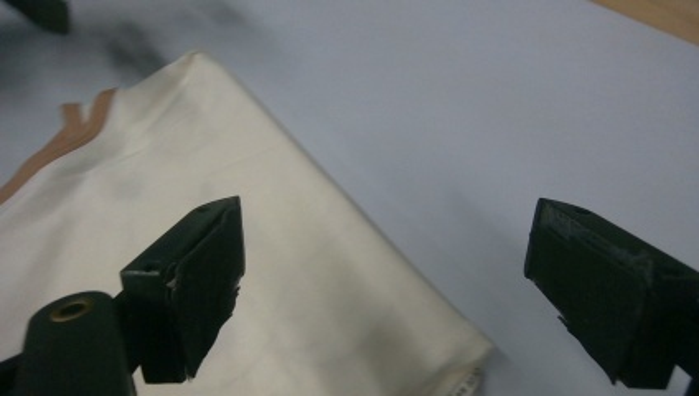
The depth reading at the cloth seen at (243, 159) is 22.0 cm.
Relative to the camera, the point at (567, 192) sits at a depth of 19.0 cm.
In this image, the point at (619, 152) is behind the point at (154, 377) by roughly 13.6 cm.
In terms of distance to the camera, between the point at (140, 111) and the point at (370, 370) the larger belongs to the point at (140, 111).
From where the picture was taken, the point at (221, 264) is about 8.1 cm away.
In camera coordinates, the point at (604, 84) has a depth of 23.0 cm.
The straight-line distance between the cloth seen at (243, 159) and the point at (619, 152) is 21.9 cm.
